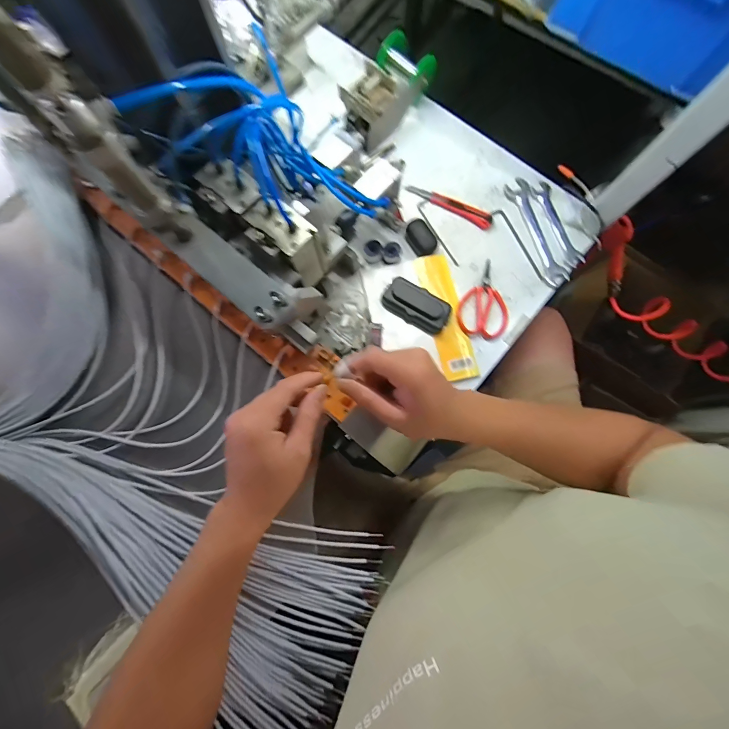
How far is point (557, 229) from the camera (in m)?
0.55
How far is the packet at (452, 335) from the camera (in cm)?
52.4
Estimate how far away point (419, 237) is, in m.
0.53
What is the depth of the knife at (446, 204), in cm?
55.8
